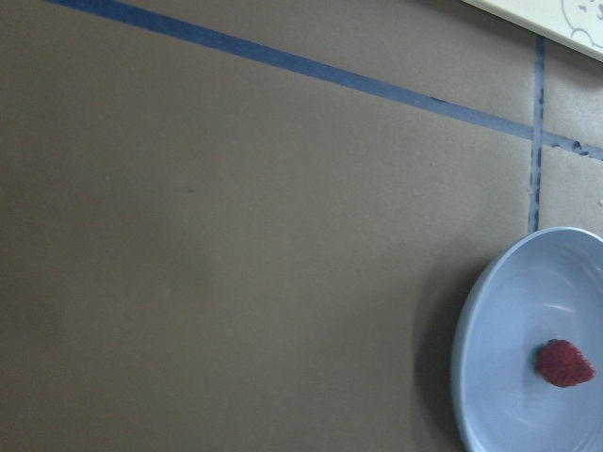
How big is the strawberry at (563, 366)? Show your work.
True span ≈ 3.0 cm
Endpoints: (548, 382), (580, 350)
Apparent span = √((580 - 548)² + (382 - 350)²) = 45 px
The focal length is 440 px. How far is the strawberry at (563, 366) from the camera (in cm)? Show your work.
Depth = focal length · true span / apparent span = 440 · 3.0 / 45 = 29.3 cm
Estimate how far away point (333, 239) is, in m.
0.260
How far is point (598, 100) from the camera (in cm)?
35.0
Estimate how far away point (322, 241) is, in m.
0.257
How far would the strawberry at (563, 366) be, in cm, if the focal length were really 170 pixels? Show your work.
Depth = focal length · true span / apparent span = 170 · 3.0 / 45 = 11.3 cm
